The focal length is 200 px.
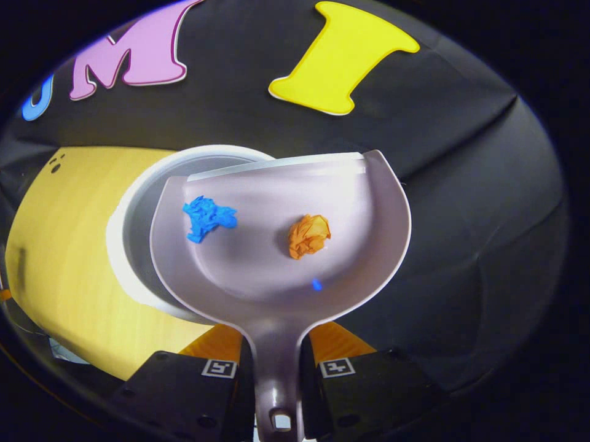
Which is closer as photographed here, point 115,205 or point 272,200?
point 272,200

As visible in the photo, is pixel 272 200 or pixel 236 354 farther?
pixel 272 200

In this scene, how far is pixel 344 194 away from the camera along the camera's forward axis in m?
0.168

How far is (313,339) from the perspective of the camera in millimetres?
93

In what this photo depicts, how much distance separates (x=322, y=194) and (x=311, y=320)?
0.114 m

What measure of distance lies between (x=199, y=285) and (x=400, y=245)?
154 millimetres

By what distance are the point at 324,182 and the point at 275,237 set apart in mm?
69

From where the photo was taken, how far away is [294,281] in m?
0.150

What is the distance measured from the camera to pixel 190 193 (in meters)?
0.170

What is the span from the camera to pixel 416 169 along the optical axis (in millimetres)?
415

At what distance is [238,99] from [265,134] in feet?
0.357

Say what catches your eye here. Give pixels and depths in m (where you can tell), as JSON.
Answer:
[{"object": "crumpled orange paper ball", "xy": [309, 235], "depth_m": 0.153}, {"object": "pale lilac dustpan", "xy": [249, 269], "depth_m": 0.154}, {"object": "white garbage bin", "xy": [126, 227]}, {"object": "yellow desktop", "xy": [59, 258]}, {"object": "crumpled blue paper scrap", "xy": [206, 218], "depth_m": 0.164}]

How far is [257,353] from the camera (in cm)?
8.3

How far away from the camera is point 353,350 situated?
79mm

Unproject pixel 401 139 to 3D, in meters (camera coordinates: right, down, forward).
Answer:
(0.224, -0.190, 0.332)

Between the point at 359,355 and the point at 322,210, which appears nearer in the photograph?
the point at 359,355

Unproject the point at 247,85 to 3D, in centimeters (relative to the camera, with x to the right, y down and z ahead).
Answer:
(-7.0, -25.4, 24.4)

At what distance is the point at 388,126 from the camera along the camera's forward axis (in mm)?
305
